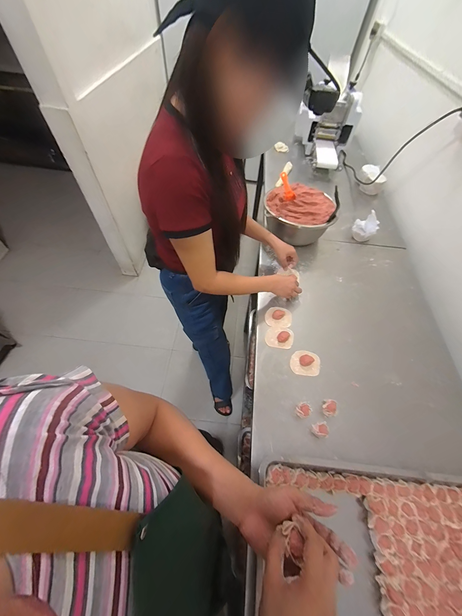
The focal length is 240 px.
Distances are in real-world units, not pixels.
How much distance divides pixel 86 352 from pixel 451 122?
2207mm

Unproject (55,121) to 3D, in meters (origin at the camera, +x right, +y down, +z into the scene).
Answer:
(-0.798, -0.850, 1.072)

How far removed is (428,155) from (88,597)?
158.3cm

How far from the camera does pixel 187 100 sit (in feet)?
1.458

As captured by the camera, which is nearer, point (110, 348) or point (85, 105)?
point (85, 105)

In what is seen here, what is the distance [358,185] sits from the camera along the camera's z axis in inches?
52.87

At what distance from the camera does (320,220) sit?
891mm

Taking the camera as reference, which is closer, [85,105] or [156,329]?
[85,105]

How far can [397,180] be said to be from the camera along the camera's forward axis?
1.211 metres

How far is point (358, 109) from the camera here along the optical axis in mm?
1295

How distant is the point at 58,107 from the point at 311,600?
1.651 metres

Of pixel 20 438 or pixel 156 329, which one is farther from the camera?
pixel 156 329

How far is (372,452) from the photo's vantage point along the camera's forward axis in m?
0.567

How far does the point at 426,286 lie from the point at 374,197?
2.213 feet

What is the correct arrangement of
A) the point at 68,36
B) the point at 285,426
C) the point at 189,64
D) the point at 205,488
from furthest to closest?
the point at 68,36, the point at 285,426, the point at 189,64, the point at 205,488

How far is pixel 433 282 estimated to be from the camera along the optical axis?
0.856 meters

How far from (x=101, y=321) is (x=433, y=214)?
214.4 cm

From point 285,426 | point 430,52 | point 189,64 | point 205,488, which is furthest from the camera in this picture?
point 430,52

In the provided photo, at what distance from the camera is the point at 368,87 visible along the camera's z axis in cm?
182.0

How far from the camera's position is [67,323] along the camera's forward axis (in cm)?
186.4

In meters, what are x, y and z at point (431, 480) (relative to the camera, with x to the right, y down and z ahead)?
(0.452, 0.388, 0.530)

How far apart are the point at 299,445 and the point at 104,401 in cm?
50.8

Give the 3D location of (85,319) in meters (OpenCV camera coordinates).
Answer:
(-1.174, 0.090, 1.892)
